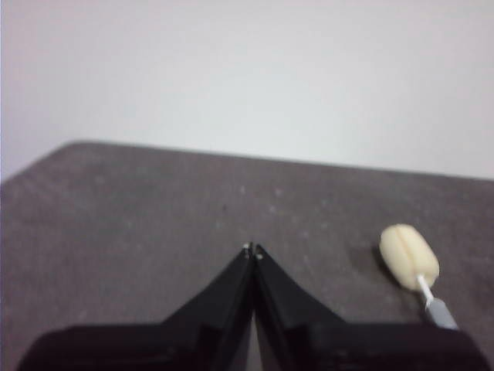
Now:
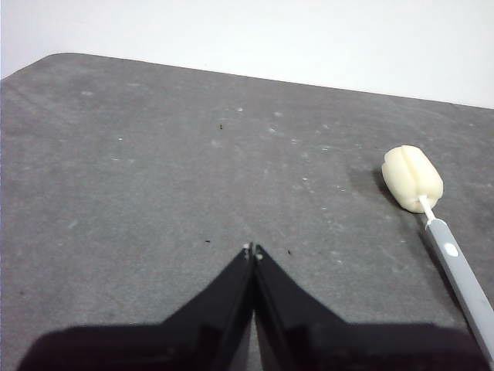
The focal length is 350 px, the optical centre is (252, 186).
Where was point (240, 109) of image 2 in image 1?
[242, 189]
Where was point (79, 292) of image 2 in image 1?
out of view
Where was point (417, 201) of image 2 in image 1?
[415, 281]
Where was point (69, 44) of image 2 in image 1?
[85, 133]
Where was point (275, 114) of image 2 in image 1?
[276, 192]
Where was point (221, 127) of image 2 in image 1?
[224, 208]
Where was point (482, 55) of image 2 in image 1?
[467, 131]
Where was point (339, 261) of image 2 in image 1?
hidden
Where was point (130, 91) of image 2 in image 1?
[140, 176]
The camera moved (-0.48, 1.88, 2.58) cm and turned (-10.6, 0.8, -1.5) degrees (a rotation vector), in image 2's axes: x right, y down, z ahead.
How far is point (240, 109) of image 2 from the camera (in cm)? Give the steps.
In image 1: (242, 189)
Lens distortion: small
Without the rotation = (242, 189) rotated by (10.6, -0.8, 1.5) degrees = (238, 123)
Disparity in y = 123 - 109 = 14 px
Pixels from centre = 123 - 186 = -63 px
Depth = (focal length · move down - pixels from centre · move ahead) / disparity = (350 · 1.88 - (-63) · 2.58) / 14 = (658 - (-162.54)) / 14 = 820.54 / 14 = 58.6 cm
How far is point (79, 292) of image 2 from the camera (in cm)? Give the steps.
In image 1: out of view, so can't triangulate
Depth by eye ≈ 24.6 cm
